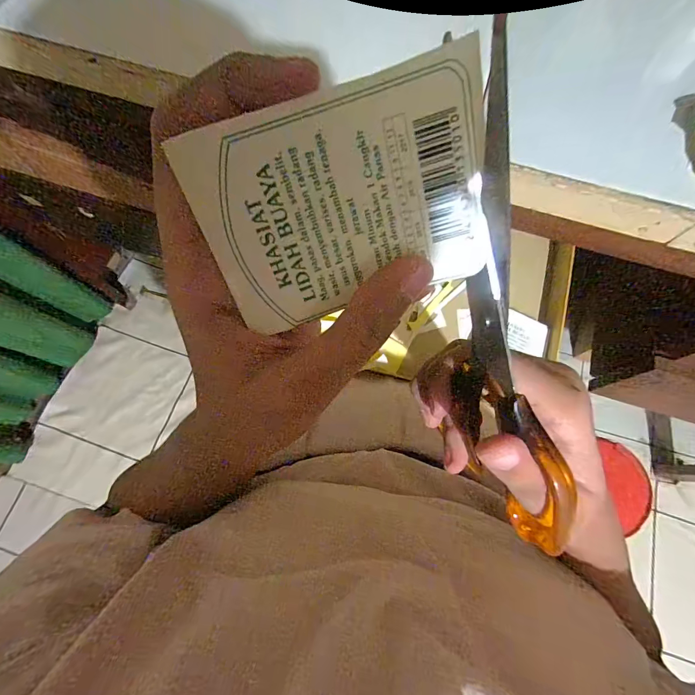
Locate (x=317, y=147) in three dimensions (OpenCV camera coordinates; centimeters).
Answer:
(-0.8, -5.3, 9.4)

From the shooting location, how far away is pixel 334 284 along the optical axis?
0.113 m

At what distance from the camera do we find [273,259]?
0.105m

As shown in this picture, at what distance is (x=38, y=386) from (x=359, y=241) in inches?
43.57

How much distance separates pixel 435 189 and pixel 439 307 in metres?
0.288

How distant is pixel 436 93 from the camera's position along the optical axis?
9.0cm

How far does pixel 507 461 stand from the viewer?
11.9 cm

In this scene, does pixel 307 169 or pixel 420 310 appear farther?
pixel 420 310

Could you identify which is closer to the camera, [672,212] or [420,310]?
[672,212]

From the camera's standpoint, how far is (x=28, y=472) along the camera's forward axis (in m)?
0.903

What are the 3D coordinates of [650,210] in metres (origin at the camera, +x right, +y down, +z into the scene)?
(0.207, -0.093, 0.243)

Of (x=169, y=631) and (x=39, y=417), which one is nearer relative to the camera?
(x=169, y=631)

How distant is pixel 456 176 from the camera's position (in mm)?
99

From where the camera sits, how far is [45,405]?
91.4 centimetres

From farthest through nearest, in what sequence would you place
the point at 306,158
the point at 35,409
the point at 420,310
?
the point at 35,409 → the point at 420,310 → the point at 306,158

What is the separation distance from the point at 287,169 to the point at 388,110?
30 millimetres

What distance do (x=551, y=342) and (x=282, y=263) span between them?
0.350m

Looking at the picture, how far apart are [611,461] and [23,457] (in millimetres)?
1279

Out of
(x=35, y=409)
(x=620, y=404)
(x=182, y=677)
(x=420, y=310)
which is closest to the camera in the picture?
(x=182, y=677)

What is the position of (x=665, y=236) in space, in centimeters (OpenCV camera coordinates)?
(23.0, -8.1, 25.9)

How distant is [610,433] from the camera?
3.336 feet

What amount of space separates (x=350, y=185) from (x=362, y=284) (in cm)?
2.9

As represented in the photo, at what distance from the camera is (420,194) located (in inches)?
3.99
